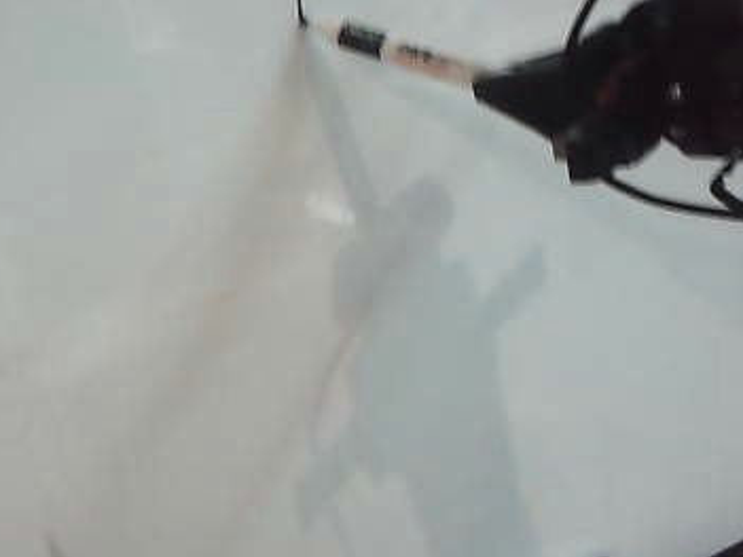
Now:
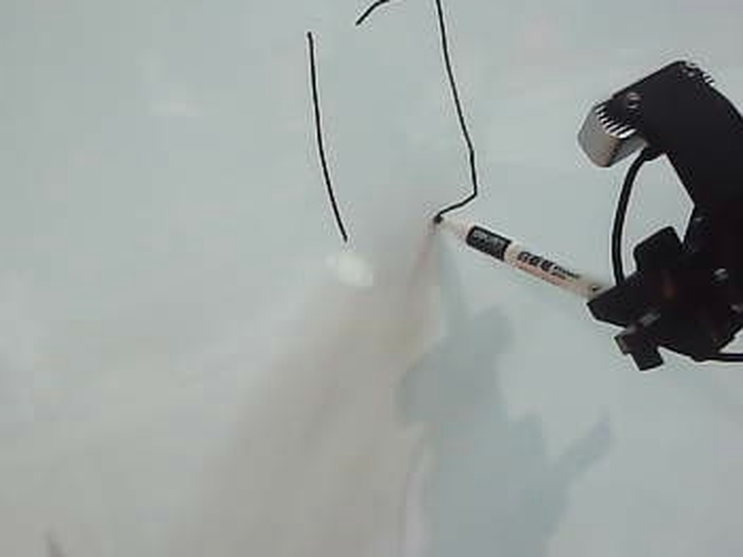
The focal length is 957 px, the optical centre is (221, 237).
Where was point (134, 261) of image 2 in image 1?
[109, 193]
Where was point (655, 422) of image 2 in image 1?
[641, 358]
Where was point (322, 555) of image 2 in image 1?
[304, 494]
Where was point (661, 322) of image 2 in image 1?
moved
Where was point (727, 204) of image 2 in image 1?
moved
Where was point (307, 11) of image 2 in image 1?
out of view
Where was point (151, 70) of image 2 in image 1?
out of view
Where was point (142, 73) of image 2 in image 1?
out of view
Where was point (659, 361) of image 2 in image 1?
moved
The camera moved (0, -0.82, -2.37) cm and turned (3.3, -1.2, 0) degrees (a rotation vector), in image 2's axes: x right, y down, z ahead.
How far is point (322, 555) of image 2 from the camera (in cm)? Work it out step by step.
Match in image 1: (304, 494)
Lens distortion: small
Corrected for the turn = (304, 494) rotated by (-3.3, 1.2, 0) degrees = (326, 555)
Disparity in x = 326 - 322 = 4 px, too small to triangulate
Depth by eye: about 63.2 cm
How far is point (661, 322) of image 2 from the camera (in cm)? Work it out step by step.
Match in image 1: it moved, so can't triangulate
Depth by eye: about 42.7 cm
